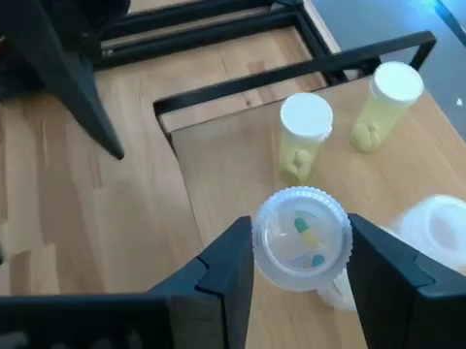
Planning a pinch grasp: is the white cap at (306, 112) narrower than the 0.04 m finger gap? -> Yes.
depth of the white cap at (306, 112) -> The depth of the white cap at (306, 112) is 0.16 m.
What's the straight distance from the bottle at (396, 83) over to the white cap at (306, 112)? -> A string stretched from the bottle at (396, 83) to the white cap at (306, 112) would measure 0.05 m.
